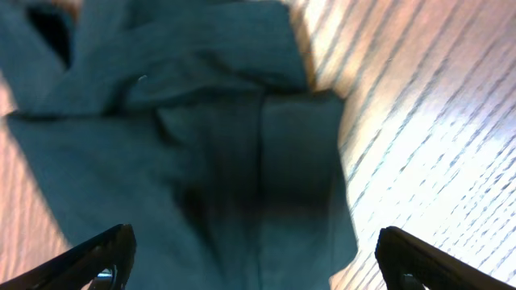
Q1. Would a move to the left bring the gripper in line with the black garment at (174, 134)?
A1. yes

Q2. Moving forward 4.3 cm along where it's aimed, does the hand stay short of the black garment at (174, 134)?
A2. yes

